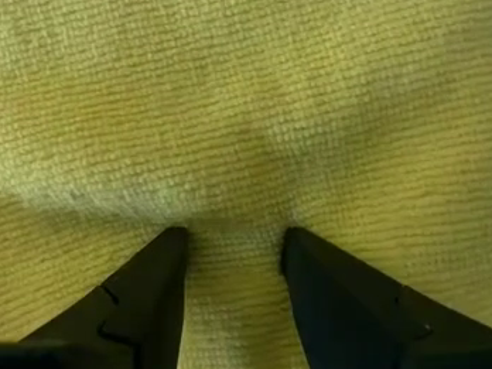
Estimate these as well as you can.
sideways and vertical correction to aim the gripper at the yellow towel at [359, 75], in centimetres? Number only. Count right and down as positive. Answer: [2.4, -4.1]
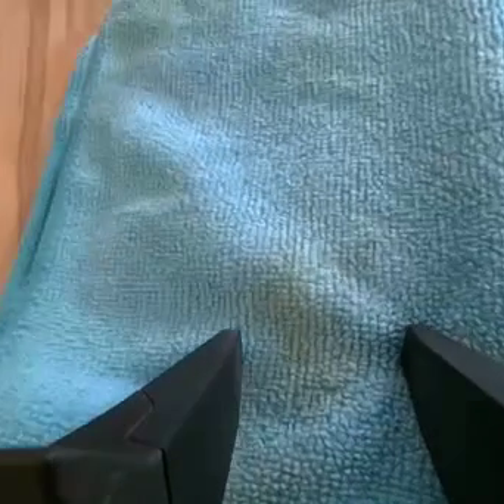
sideways and vertical correction to aim the gripper at the towel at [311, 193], in centimetres? Number only. Use signs: + is right and down. Answer: [-0.4, -2.9]
